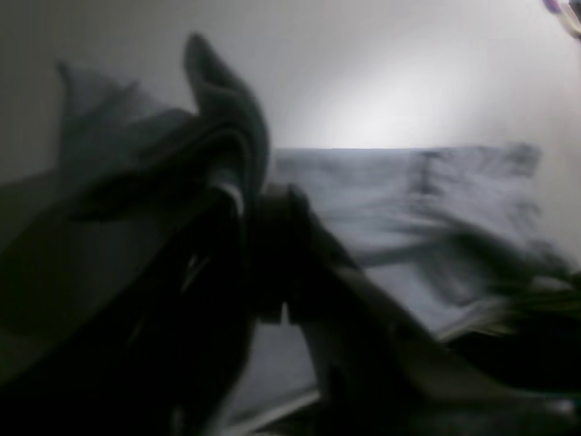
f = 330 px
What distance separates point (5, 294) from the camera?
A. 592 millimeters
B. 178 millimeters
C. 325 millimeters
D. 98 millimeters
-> B
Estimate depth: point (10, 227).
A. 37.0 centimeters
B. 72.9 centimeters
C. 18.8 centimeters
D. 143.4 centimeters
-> C
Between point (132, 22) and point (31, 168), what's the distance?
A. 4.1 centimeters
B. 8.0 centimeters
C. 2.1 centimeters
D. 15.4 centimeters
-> D
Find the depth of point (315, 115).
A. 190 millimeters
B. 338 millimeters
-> B
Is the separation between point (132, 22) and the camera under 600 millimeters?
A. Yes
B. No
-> A
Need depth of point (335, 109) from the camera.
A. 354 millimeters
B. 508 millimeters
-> A
